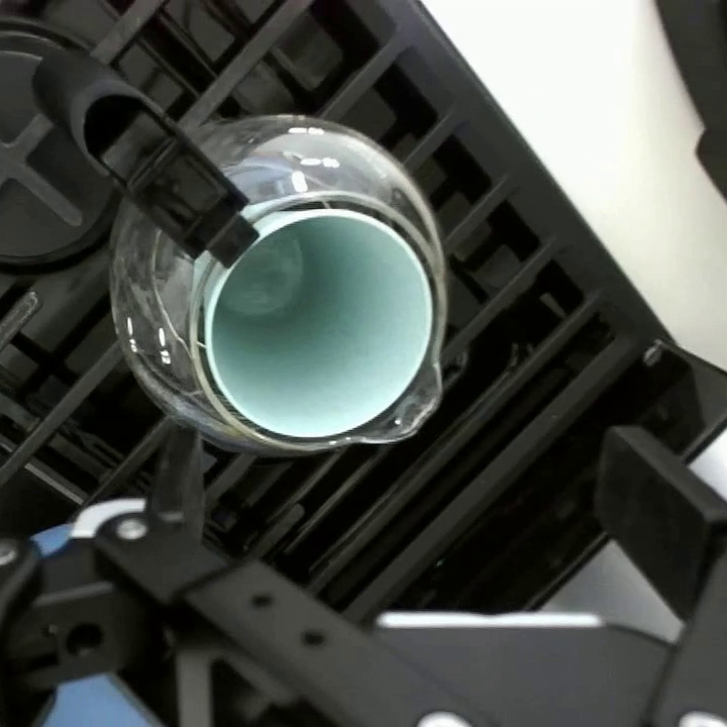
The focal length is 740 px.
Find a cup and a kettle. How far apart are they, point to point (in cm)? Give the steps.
Cup: at (320, 323), depth ≈ 32.0 cm
Kettle: at (148, 294), depth ≈ 31.1 cm
Gap across the image ≈ 7.4 cm
Depth gap = 32.0 - 31.1 = 0.9 cm
Straight-line distance = √(gap across the image² + depth gap²) = √(7.4² + 0.9²) = 7.5 cm
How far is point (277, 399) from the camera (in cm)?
29.3
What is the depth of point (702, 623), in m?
0.087
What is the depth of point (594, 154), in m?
0.460
